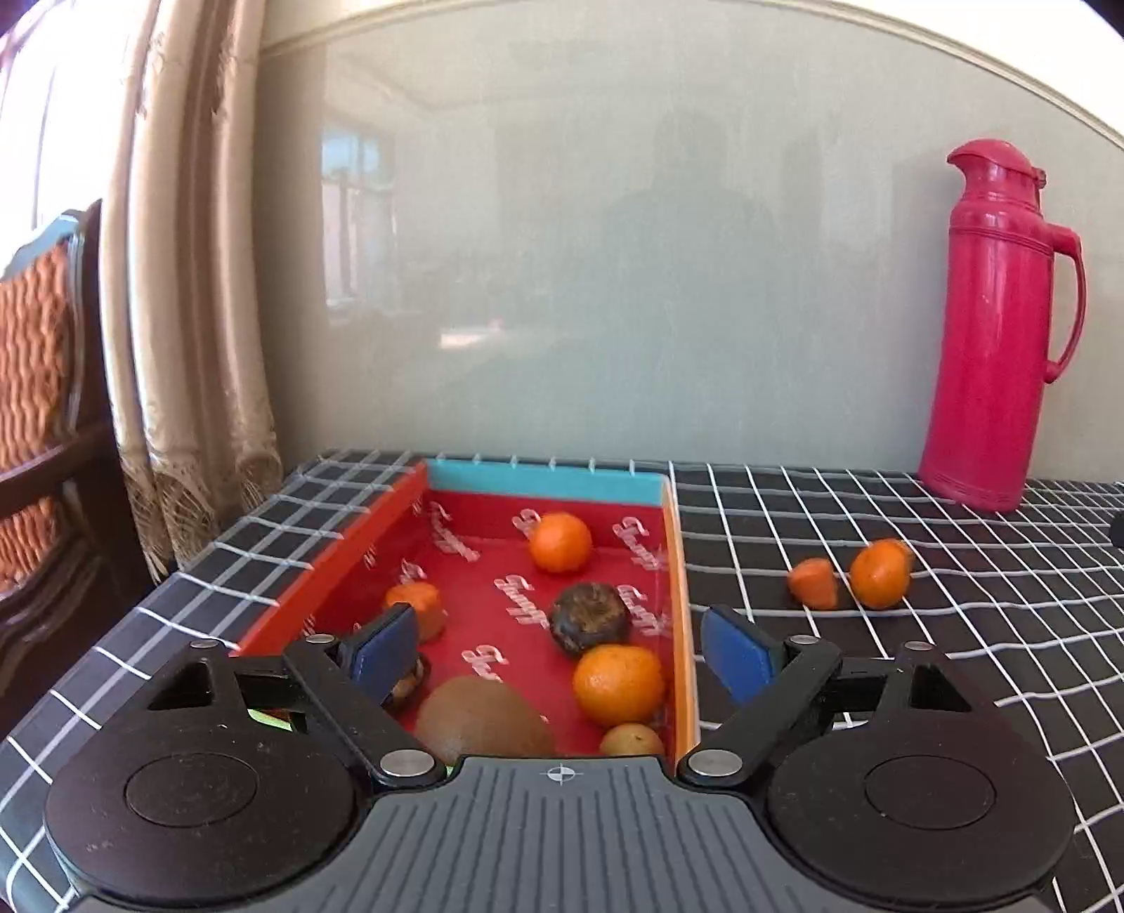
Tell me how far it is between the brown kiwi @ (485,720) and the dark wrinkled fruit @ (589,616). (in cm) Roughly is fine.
9 cm.
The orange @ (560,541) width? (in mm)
38 mm.
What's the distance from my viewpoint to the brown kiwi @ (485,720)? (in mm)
160 mm.
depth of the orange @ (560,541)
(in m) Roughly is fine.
0.30 m.
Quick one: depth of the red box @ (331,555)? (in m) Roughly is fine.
0.23 m.
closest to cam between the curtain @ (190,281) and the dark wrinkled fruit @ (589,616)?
The dark wrinkled fruit.
